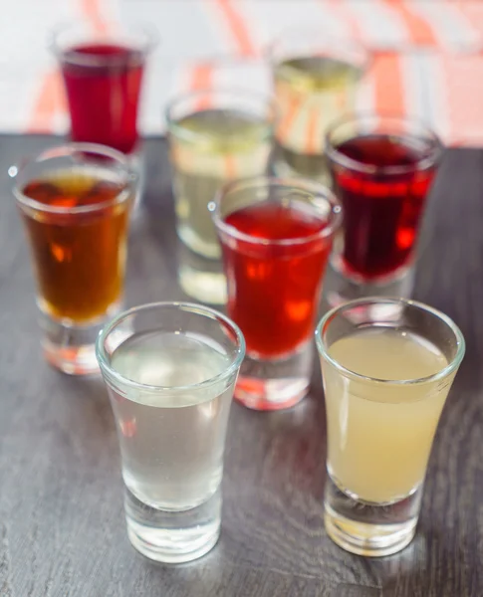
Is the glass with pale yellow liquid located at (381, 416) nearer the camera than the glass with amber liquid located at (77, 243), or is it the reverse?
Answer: The glass with pale yellow liquid
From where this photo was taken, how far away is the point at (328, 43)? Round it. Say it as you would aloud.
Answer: Twenty-seven inches
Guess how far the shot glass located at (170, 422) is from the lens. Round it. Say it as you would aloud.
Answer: Eighteen inches
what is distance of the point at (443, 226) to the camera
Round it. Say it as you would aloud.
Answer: Twenty-six inches
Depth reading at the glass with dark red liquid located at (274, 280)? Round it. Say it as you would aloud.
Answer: Twenty-one inches
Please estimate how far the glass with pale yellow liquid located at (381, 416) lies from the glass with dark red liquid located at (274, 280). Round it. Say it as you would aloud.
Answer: Three inches
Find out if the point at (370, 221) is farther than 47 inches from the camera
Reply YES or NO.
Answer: NO
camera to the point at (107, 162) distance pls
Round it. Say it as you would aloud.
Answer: Twenty-three inches
